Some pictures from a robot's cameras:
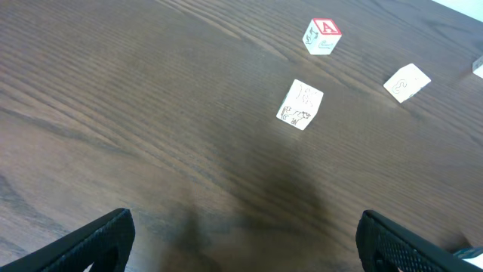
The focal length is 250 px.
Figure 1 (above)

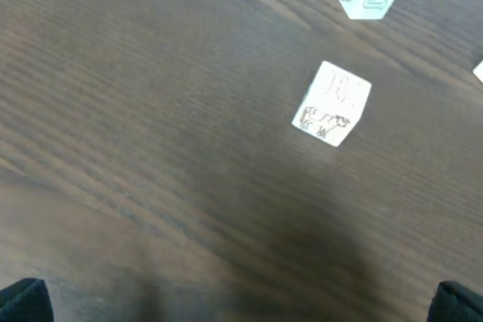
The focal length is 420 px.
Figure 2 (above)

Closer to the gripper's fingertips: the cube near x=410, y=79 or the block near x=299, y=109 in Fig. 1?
block
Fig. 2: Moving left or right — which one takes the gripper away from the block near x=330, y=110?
left
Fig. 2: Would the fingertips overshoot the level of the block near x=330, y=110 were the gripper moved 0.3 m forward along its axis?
yes
